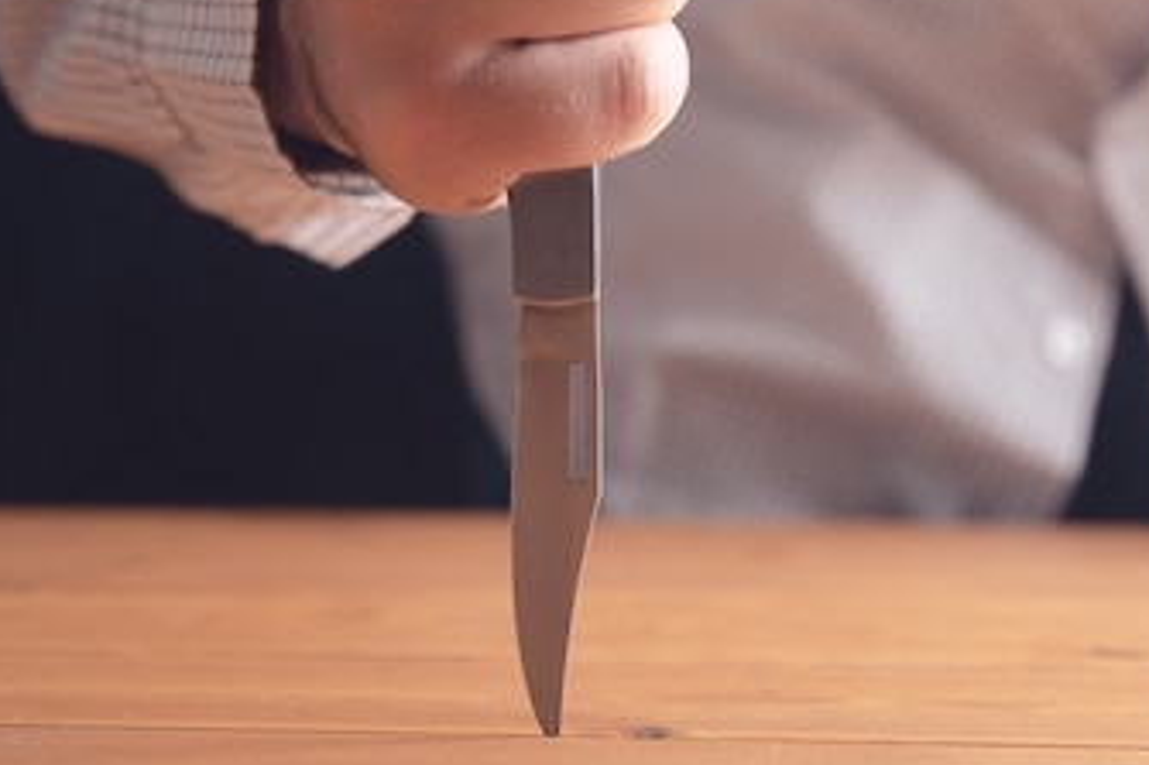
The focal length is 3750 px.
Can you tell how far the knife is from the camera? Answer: 0.575 metres
